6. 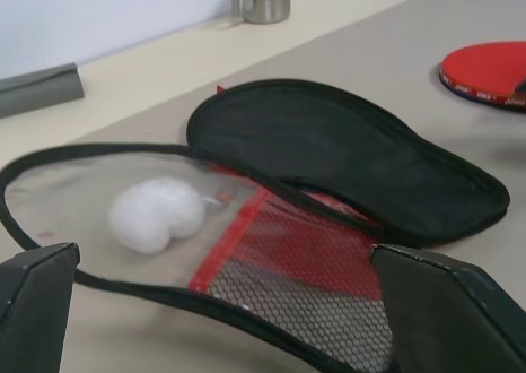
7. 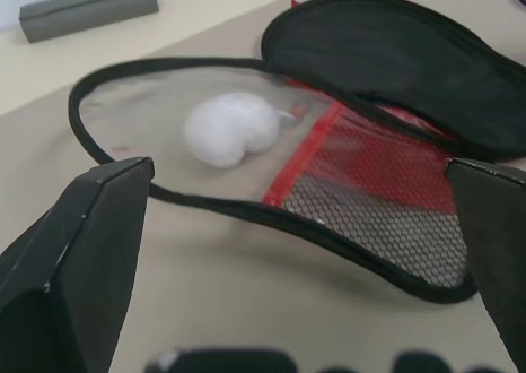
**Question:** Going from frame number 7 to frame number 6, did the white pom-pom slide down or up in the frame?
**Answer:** down

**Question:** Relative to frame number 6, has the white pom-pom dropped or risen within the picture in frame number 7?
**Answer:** risen

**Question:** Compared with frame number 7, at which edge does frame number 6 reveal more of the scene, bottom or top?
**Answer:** top

